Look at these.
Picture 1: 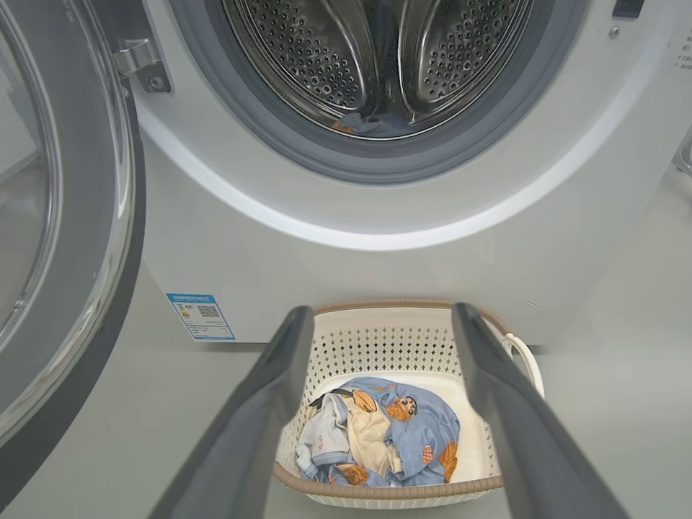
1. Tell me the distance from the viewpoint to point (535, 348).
About 0.528m from the camera.
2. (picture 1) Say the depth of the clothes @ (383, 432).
Maybe 0.414m.
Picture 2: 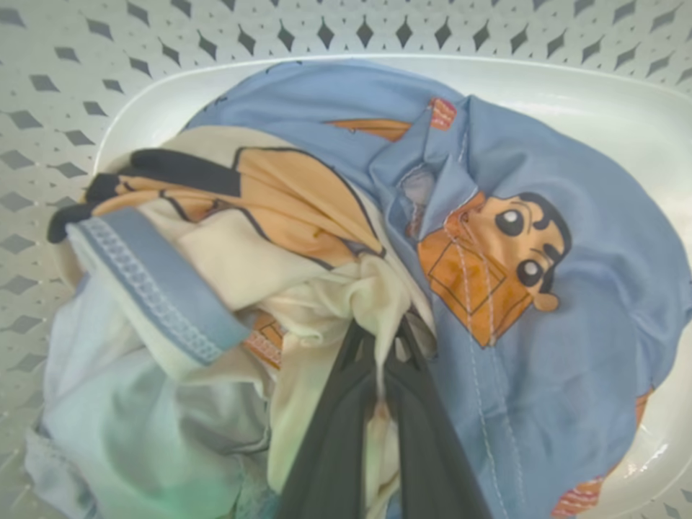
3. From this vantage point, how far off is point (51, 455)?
I'd say 0.093m.
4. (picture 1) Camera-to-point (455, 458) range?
About 0.402m from the camera.
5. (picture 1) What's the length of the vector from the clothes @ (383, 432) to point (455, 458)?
That's roughly 0.088m.
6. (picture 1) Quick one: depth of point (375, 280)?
About 0.435m.
